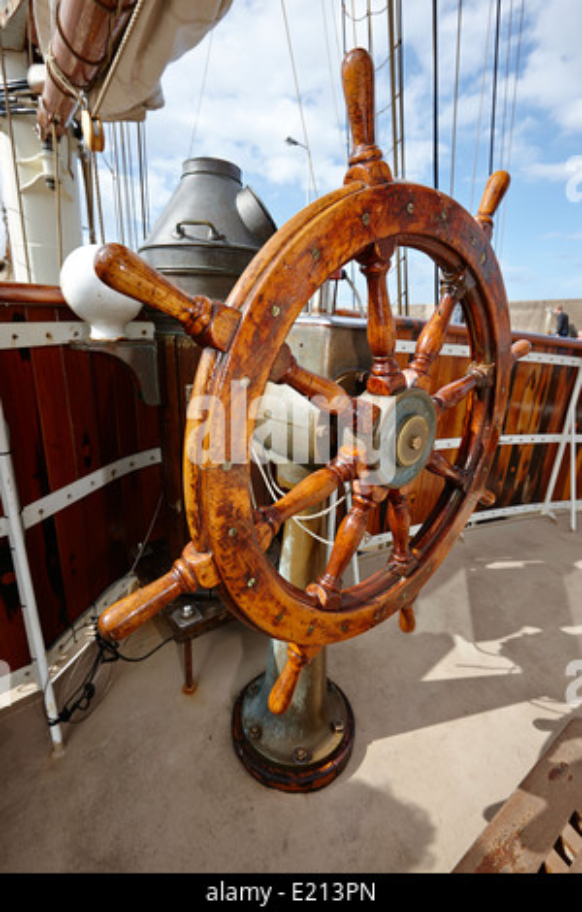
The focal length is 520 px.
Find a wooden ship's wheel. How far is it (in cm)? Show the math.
Pixel: (363, 423)
Opposite edges: (270, 709), (369, 57)
Size in pixels = √((369 − 270)² + (709 − 57)²) = 659 px
True size ≈ 114.3 cm
Distance = focal length × true size ÷ size in pixels = 520 × 114.3 ÷ 659 = 90.2 cm
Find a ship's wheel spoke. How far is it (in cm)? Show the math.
Pixel: (381, 323)
Opposite edges: (375, 245), (387, 394)
Size in pixels = √((387 − 375)² + (394 − 245)²) = 149 px
True size ≈ 27.9 cm
Distance = focal length × true size ÷ size in pixels = 520 × 27.9 ÷ 149 = 97.4 cm
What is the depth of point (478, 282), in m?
1.091
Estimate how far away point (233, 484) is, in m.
0.805
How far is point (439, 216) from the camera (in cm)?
95.5
